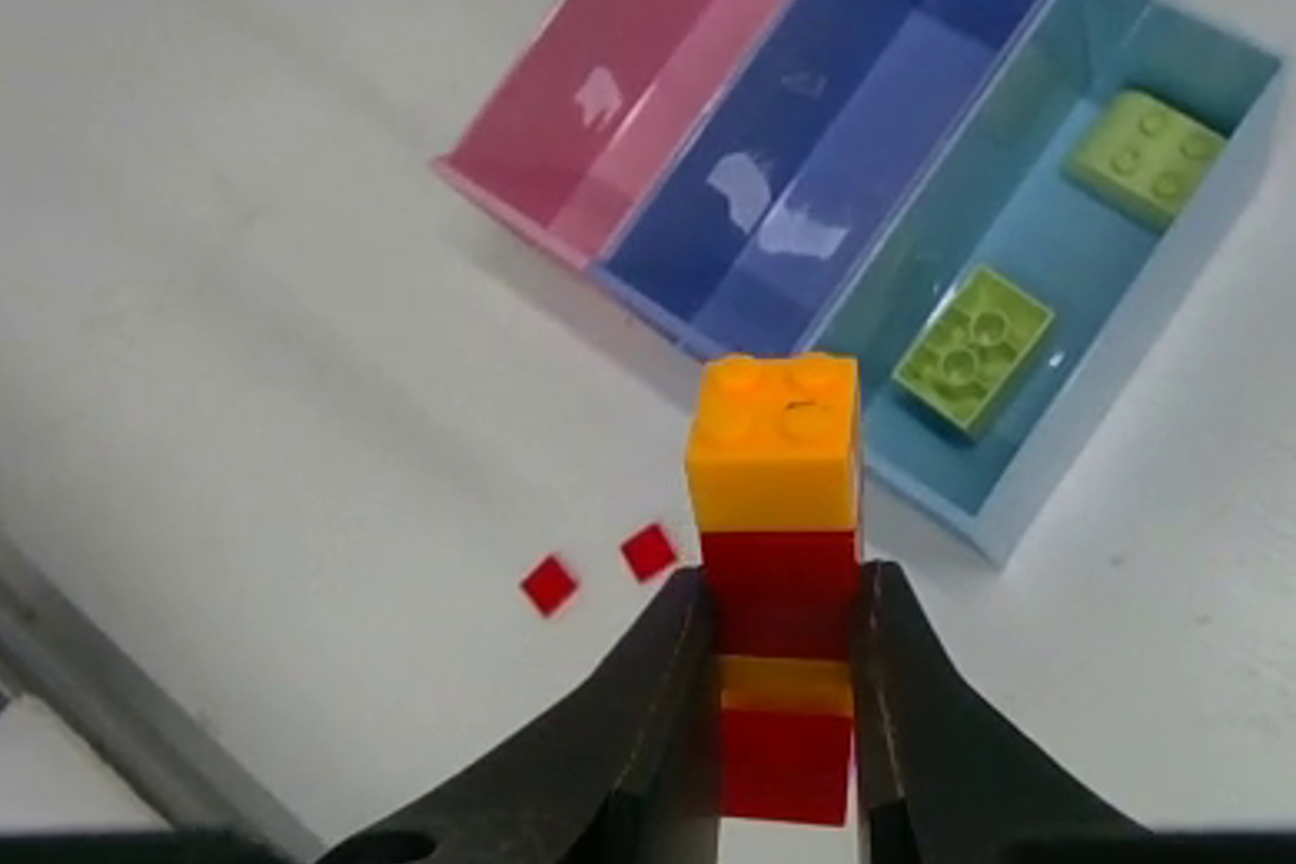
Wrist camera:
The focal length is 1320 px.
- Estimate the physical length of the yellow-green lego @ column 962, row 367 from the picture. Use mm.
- approximately 49 millimetres
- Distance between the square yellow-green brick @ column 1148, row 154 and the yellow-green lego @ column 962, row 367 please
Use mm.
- approximately 92 millimetres
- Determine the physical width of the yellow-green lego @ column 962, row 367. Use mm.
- approximately 33 millimetres
